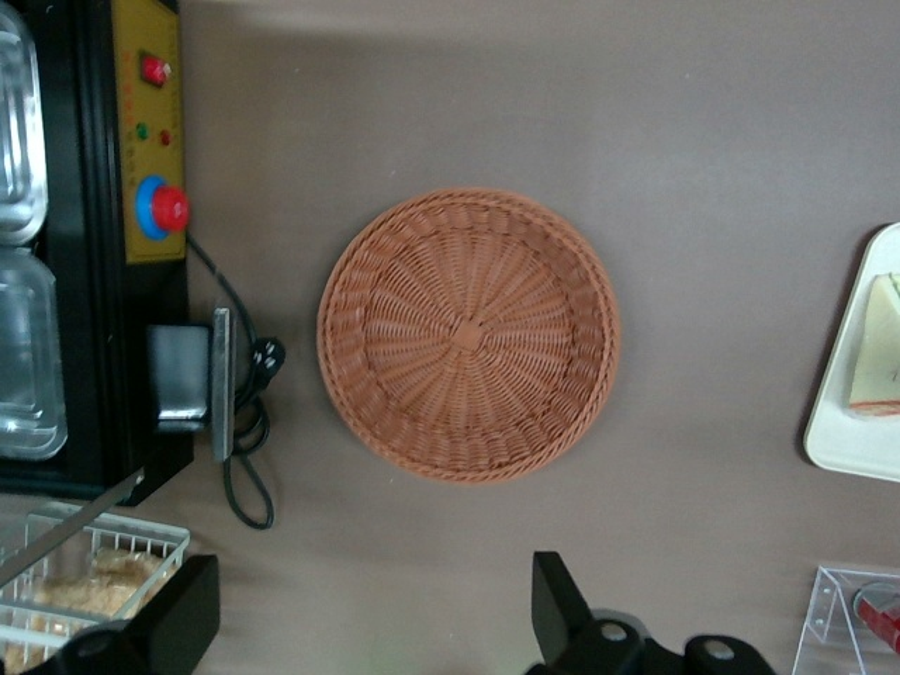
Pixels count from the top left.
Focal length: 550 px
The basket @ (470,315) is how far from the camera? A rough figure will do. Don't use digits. Five hundred fifty-nine millimetres
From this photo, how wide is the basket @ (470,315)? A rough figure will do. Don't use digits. Two hundred ninety-two millimetres
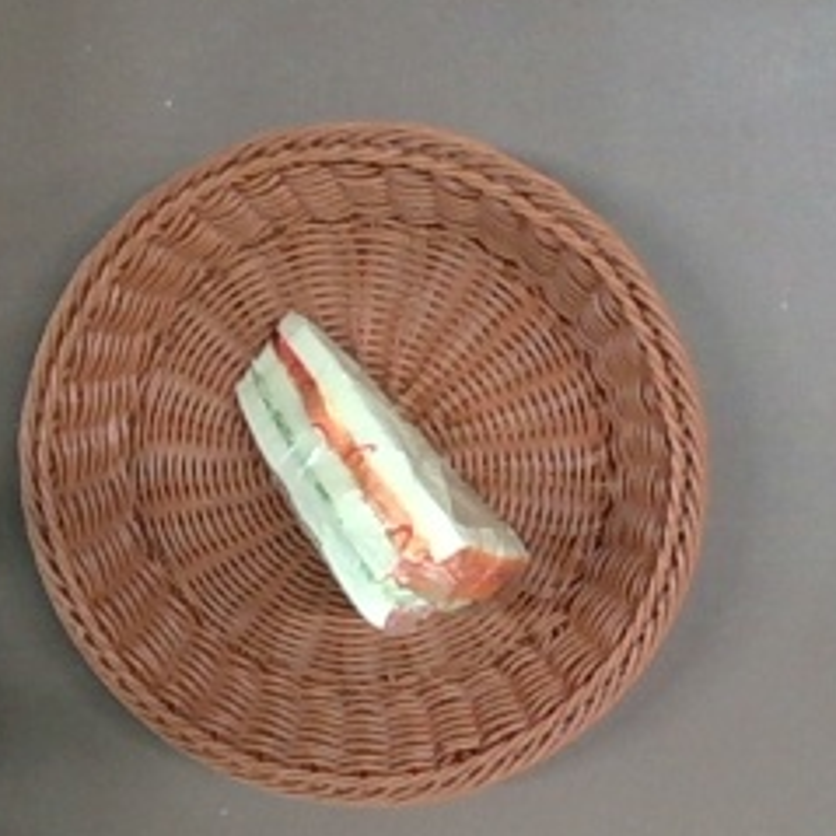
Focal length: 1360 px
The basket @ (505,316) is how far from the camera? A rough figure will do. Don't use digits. Five hundred ninety-four millimetres
